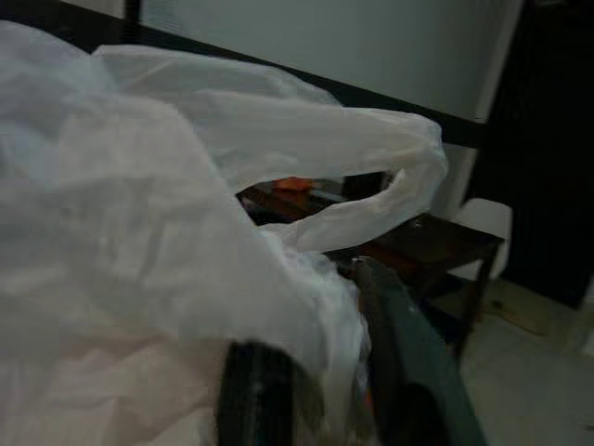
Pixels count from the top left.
distance from camera to point column 92, row 309: 9 centimeters
foreground pick, point column 421, row 178 vs point column 413, row 336: point column 413, row 336
point column 302, row 360 distance to camera: 7 centimeters
point column 413, row 336 / point column 24, row 426 distance: 10 centimeters
closer: point column 24, row 426 or point column 379, row 317: point column 379, row 317
3D dist point column 421, row 178 to point column 92, row 309: 10 centimeters
